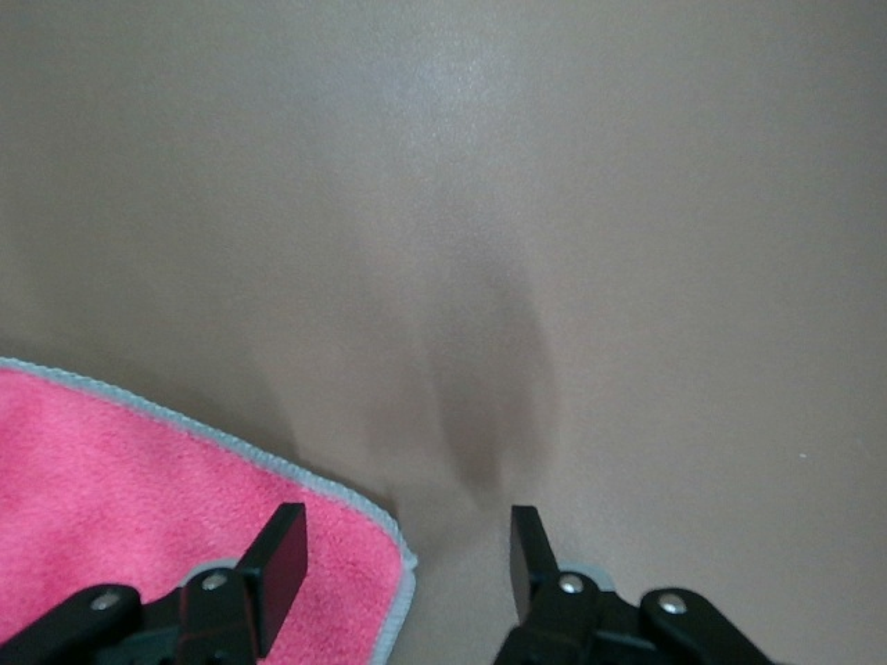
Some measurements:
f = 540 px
In the tool frame, the towel at column 125, row 492 is offset from the fingertips by 0.09 m to the left, 0.01 m up and 0.00 m forward.
